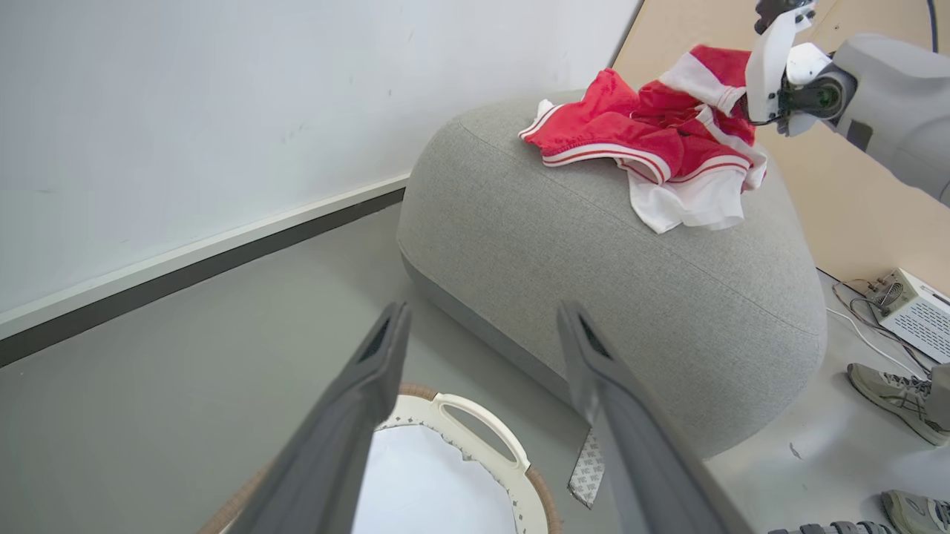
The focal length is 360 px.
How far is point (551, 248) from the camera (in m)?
0.43
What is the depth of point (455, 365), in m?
0.59
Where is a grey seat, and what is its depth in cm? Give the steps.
Pixel: (594, 259)
Opposite edges: (410, 181), (826, 344)
Span in the image = √((826 - 410)² + (344 - 181)²) = 447 px
Physical span ≈ 53.8 cm
Distance = focal length × physical span / span in the image = 360 × 53.8 / 447 = 43.3 cm
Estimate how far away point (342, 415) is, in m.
0.07
